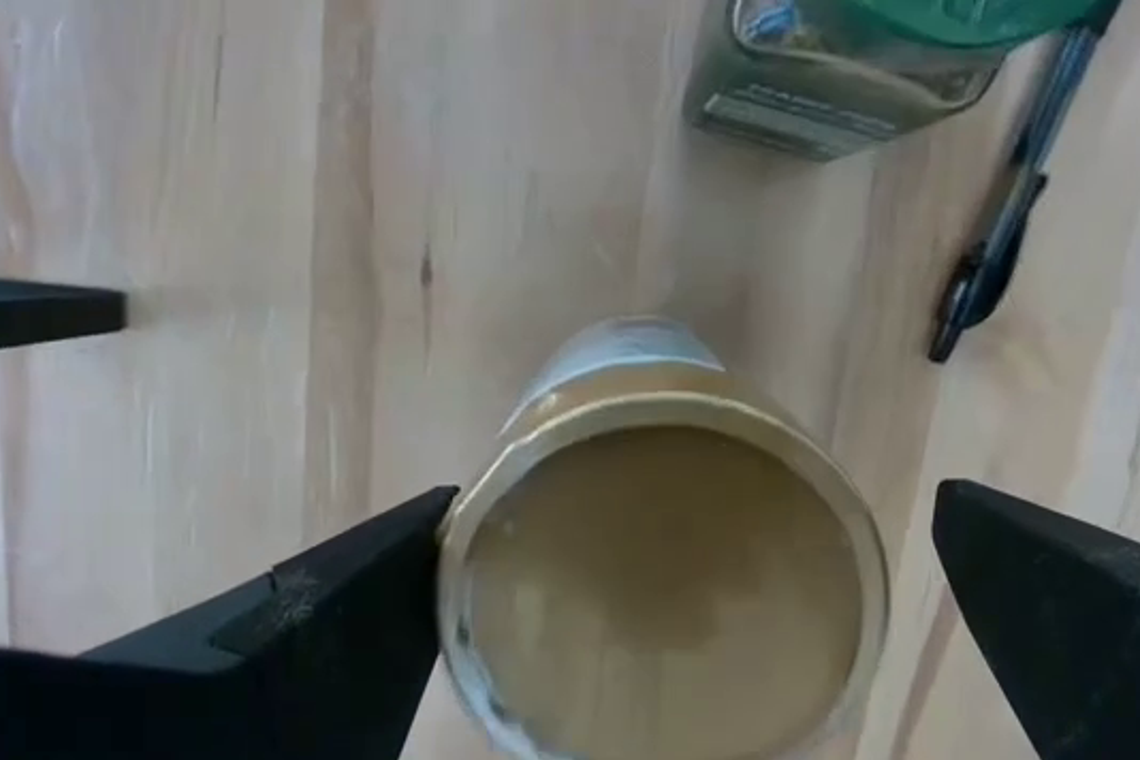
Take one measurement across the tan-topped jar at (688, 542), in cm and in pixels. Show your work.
Real size ≈ 5.5 cm
Edges: (445, 542), (878, 542)
Size in pixels = 878 − 445 = 433 px
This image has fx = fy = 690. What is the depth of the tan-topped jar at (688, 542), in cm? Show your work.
Depth = focal length × real size ÷ size in pixels = 690 × 5.5 ÷ 433 = 8.8 cm
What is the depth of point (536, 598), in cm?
8.9
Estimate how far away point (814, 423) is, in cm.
20.1
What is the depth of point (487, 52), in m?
0.177
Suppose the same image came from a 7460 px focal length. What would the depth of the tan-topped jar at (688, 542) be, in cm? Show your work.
Depth = focal length × real size ÷ size in pixels = 7460 × 5.5 ÷ 433 = 94.8 cm
